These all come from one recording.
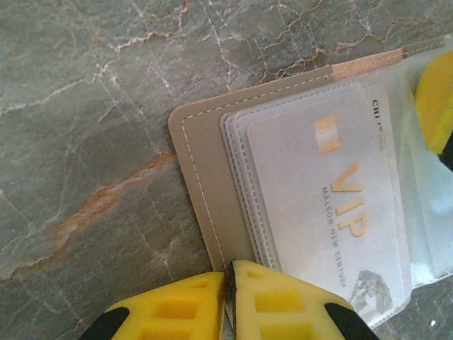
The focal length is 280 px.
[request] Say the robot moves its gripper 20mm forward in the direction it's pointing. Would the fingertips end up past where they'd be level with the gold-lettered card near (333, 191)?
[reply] yes
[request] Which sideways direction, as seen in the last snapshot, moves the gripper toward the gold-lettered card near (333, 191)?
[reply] right
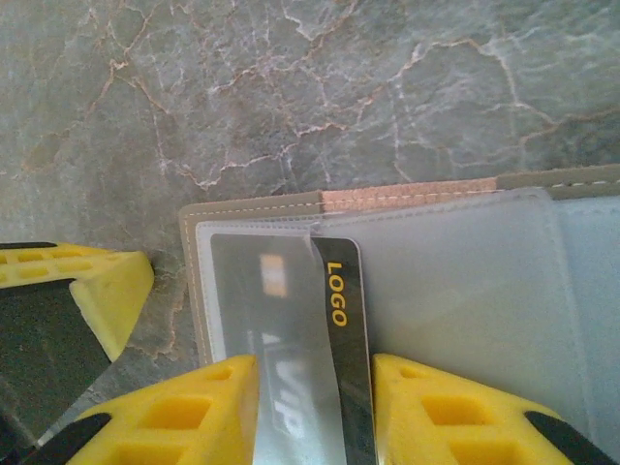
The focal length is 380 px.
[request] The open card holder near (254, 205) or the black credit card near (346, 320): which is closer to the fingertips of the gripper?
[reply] black credit card
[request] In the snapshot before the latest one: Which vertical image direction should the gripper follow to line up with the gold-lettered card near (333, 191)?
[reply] up
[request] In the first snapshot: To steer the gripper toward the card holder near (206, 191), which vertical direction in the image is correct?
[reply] up
